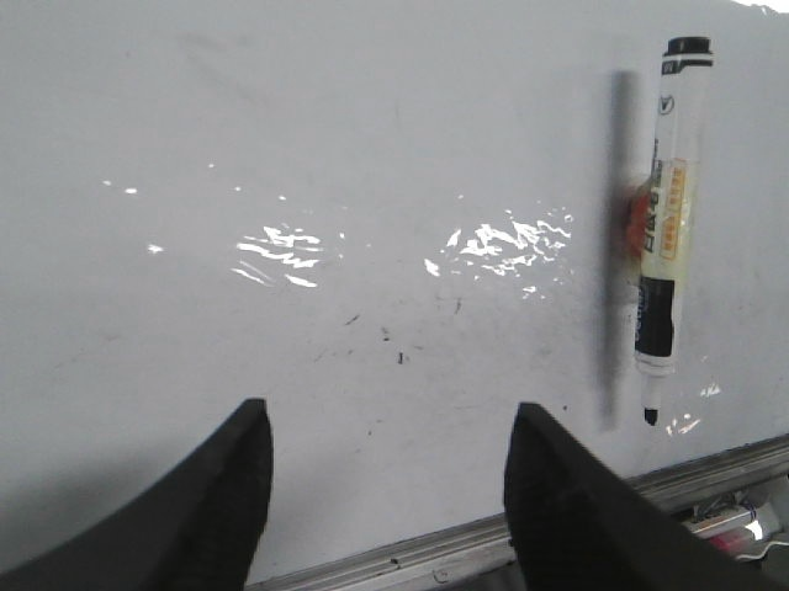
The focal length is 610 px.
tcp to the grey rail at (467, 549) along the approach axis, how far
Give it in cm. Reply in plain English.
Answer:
Projected onto the approach axis, the distance from the fingertips to the grey rail at (467, 549) comes to 7.2 cm.
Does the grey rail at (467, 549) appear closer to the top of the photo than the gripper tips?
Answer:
No.
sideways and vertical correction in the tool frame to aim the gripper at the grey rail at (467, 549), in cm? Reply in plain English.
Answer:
The sideways and vertical offset from the gripper's axis to the grey rail at (467, 549) is 2.7 cm to the right and 9.8 cm down.
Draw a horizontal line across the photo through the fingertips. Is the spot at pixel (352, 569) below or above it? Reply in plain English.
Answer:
In the photo, the spot at pixel (352, 569) is below the fingertips.
